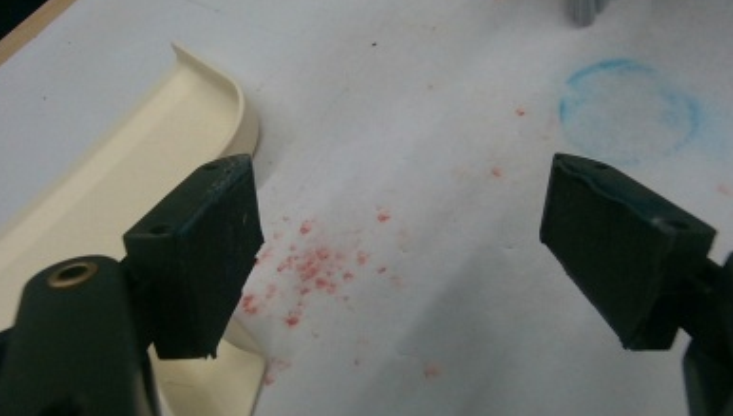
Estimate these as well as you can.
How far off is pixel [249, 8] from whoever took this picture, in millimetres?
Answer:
The camera is 254mm from pixel [249, 8].
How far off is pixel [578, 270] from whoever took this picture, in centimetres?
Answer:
Around 9.0cm.
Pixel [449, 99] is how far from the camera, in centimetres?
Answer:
17.6cm.
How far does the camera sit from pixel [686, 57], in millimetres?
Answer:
Close to 151mm.
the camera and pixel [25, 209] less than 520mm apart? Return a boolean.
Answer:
True
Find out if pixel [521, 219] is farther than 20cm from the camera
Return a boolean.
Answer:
False
